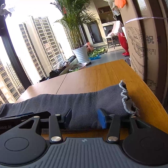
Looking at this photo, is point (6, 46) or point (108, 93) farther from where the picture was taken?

Point (6, 46)

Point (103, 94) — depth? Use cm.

18.5 cm

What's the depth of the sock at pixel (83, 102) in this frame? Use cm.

19.4 cm

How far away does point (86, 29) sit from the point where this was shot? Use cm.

337.2 cm

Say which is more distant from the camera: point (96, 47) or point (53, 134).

Point (96, 47)

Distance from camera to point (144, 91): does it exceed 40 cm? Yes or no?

No

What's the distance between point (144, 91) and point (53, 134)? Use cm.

19.8 cm

